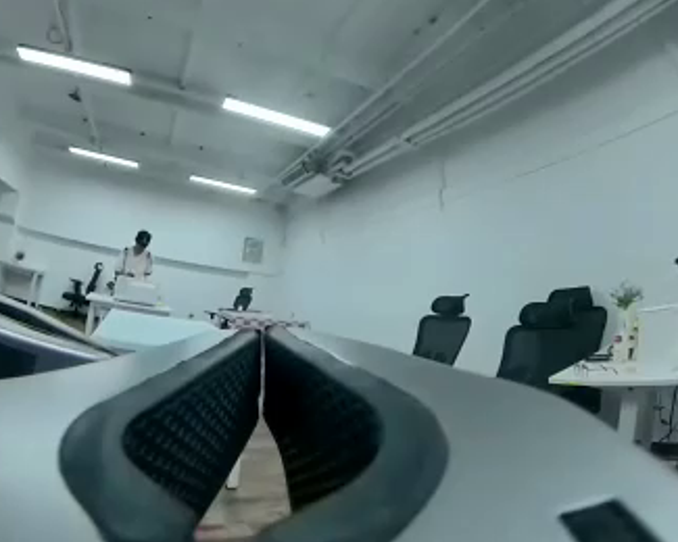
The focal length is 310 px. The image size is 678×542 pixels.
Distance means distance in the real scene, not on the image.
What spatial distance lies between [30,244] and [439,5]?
722.2 centimetres

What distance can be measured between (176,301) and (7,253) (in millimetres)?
3339

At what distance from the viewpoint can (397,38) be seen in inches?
103.76

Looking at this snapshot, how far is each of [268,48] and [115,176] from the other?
13.773 feet

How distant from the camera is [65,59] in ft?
7.130

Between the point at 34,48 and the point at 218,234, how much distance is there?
436.1 centimetres

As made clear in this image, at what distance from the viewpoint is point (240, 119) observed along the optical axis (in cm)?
364.3

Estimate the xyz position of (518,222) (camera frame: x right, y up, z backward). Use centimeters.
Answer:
(153.3, 34.0, -261.5)

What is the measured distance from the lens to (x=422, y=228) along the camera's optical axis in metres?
3.543

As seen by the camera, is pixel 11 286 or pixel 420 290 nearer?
pixel 420 290

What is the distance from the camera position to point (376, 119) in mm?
3397

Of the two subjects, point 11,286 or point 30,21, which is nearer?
point 30,21

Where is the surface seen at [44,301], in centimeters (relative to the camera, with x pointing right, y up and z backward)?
(-511.4, -93.2, -431.8)

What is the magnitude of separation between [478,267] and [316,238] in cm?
311.6

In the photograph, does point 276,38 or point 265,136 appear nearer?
point 276,38

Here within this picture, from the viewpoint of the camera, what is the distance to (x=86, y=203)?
4565 mm

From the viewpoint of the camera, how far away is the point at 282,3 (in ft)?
6.924

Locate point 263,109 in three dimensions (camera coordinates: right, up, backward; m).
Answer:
(-0.895, 1.990, -3.481)

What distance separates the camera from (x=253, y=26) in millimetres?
2319

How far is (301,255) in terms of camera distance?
233.35 inches

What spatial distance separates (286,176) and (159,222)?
2683 mm
